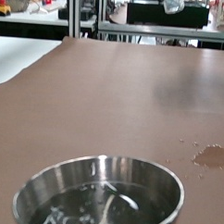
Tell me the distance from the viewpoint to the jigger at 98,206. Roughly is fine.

The depth is 0.17 m.

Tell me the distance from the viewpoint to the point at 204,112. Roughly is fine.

The depth is 0.80 m.

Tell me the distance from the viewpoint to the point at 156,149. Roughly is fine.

The depth is 0.62 m.

